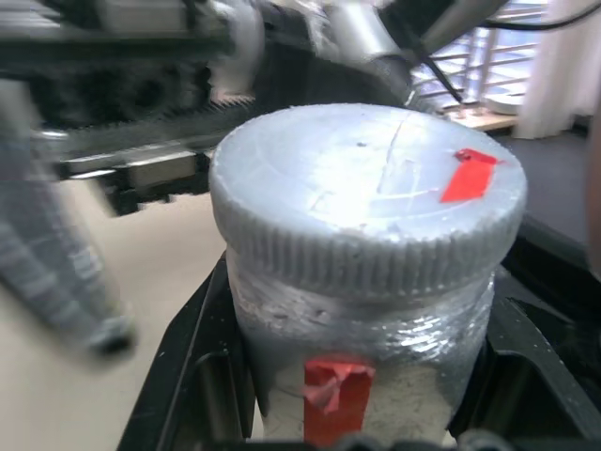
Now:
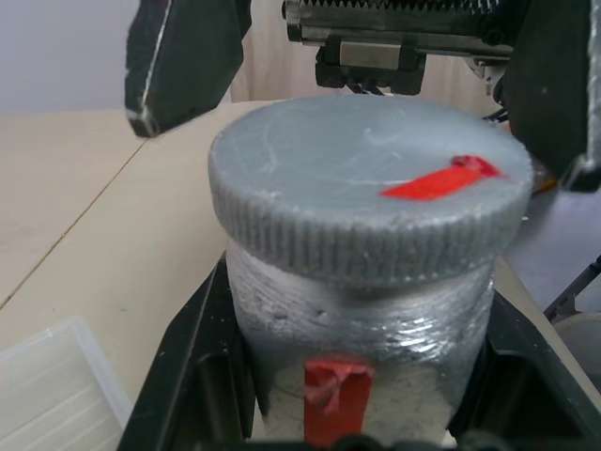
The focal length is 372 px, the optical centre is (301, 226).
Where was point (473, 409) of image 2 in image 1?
on the gripper
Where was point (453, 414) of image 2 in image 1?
on the gripper
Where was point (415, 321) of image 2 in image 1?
moved
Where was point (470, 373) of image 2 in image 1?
on the gripper
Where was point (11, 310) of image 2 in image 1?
out of view
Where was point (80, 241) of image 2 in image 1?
out of view
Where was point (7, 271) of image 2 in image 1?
out of view
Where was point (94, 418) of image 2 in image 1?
out of view
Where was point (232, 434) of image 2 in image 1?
on the gripper
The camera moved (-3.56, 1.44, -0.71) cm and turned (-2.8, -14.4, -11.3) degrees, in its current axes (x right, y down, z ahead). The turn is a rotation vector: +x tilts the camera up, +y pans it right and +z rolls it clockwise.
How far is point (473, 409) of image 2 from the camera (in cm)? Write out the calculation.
Match in image 1: it moves with the camera, so can't triangulate
Depth ≈ 6.4 cm
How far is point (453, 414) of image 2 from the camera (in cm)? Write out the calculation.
Match in image 1: it moves with the camera, so can't triangulate
Depth ≈ 6.5 cm
